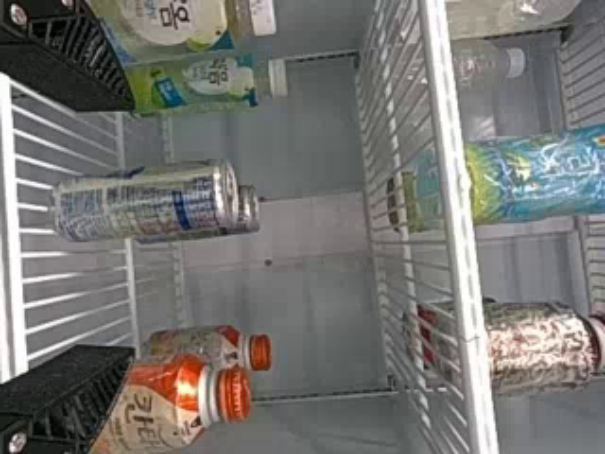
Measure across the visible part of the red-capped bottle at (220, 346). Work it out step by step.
True size ≈ 13.1 cm
Edge pixels: (148, 342), (271, 349)
Apparent size = √((271 - 148)² + (349 - 342)²) = 123 px
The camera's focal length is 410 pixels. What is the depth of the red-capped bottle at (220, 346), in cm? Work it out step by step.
Distance from the camera = focal length × true size / apparent size = 410 × 13.1 / 123 = 43.7 cm
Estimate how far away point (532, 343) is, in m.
0.281
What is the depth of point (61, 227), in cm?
30.6
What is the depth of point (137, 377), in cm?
29.2
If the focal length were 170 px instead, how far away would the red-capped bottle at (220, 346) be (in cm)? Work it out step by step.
Distance from the camera = focal length × true size / apparent size = 170 × 13.1 / 123 = 18.1 cm
